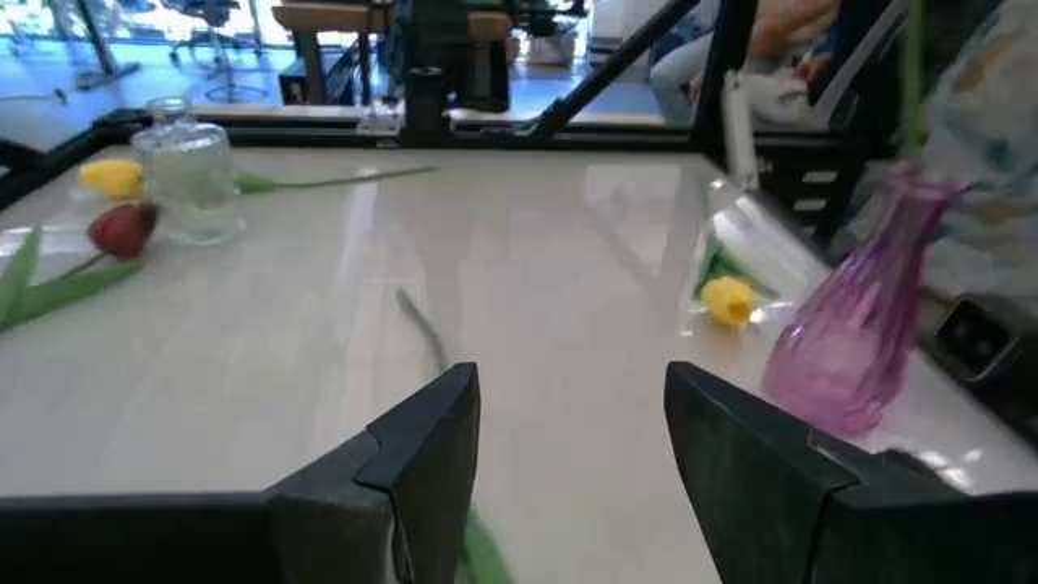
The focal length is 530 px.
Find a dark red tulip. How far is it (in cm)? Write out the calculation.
Pixel: (120, 229)
Edges: (108, 253), (132, 205)
Size in the image = √((132 - 108)² + (253 - 205)²) = 54 px
Real size ≈ 4.0 cm
Distance = focal length × real size / size in the image = 530 × 4.0 / 54 = 39.3 cm
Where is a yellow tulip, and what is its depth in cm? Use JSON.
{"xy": [114, 177], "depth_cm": 47.0}
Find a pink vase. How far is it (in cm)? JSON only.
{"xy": [834, 373], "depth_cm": 28.9}
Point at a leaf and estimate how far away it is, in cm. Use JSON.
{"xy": [49, 297], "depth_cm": 35.1}
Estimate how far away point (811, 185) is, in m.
0.73
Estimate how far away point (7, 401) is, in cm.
28.7
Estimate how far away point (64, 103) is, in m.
2.82
